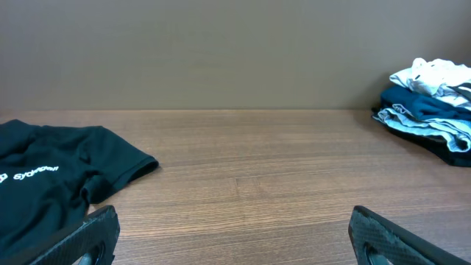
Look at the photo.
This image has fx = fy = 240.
- How far is it from the fingertips to the shirt at (51, 177)?
- 364 millimetres.
